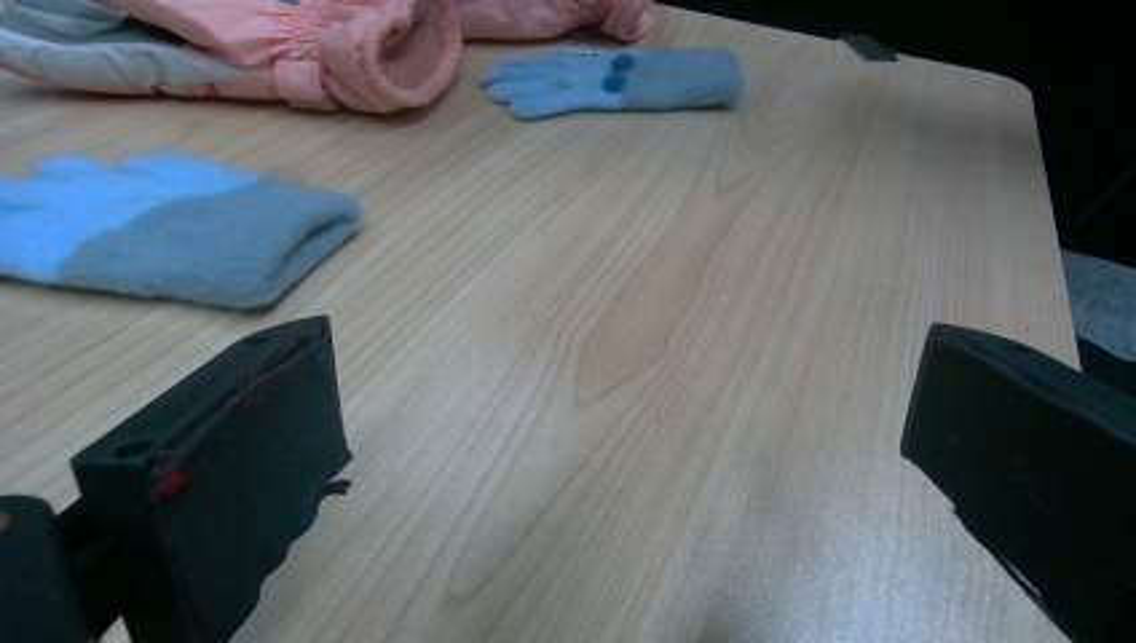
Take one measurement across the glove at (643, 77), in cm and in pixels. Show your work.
Actual size ≈ 12.6 cm
Edge pixels: (489, 87), (738, 71)
Apparent size = sqrt((738 - 489)^2 + (87 - 71)^2) = 250 px
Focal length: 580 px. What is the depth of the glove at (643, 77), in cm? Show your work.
Depth = focal length * actual size / apparent size = 580 * 12.6 / 250 = 29.2 cm
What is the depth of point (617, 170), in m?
0.250
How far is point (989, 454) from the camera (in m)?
0.075
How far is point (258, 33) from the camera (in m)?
0.251
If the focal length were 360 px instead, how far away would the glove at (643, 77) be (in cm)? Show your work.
Depth = focal length * actual size / apparent size = 360 * 12.6 / 250 = 18.1 cm
